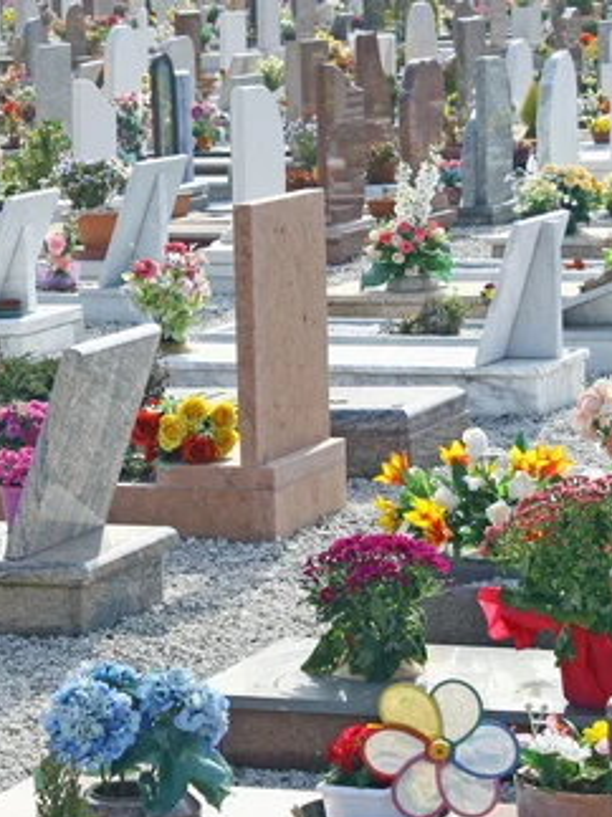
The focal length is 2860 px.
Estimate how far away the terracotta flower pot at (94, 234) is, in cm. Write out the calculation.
Edge pixels: (96, 209), (96, 259)
Real size ≈ 35.4 cm
Size in pixels = 259 - 209 = 50 px
Distance from the camera = focal length · real size / size in pixels = 2860 · 35.4 / 50 = 2024.9 cm
